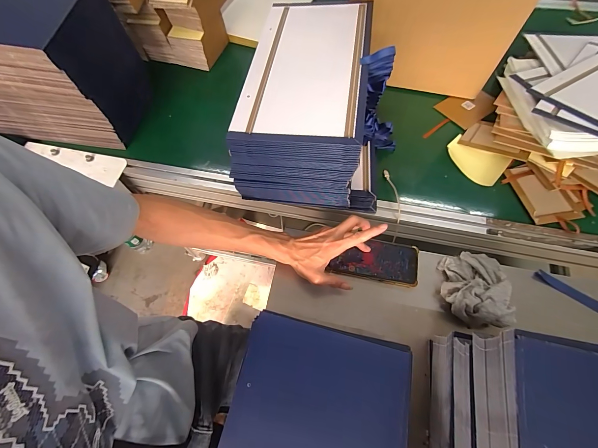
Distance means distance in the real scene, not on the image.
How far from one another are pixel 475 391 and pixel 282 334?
0.828 ft

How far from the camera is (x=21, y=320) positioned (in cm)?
21.0

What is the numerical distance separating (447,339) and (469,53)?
0.637 metres

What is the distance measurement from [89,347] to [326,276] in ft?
1.083

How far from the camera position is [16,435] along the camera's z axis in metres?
0.201

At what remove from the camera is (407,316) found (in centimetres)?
51.5

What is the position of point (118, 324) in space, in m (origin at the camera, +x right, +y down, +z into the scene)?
(-0.235, 0.130, 0.355)

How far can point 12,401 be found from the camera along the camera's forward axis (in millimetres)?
199

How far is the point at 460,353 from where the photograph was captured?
0.398m

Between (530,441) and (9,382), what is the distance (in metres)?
0.448

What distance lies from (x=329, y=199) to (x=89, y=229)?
36.6cm

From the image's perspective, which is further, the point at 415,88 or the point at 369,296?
the point at 415,88

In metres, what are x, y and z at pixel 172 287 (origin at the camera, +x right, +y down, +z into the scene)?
(-0.568, 0.286, 1.241)

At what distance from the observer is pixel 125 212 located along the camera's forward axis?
0.363m

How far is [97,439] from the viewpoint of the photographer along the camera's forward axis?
0.985ft

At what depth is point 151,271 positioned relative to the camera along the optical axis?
50.21 inches

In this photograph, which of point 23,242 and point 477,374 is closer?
point 23,242

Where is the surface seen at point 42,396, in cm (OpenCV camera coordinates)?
(-21.6, 14.5, 22.6)

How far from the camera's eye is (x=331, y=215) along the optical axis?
650 mm

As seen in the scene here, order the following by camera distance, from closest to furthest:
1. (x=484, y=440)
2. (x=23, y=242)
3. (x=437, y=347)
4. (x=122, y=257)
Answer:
(x=23, y=242) → (x=484, y=440) → (x=437, y=347) → (x=122, y=257)

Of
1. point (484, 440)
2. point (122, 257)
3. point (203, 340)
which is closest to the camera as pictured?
point (484, 440)

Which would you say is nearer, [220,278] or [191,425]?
[191,425]

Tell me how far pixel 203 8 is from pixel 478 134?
2.519 ft
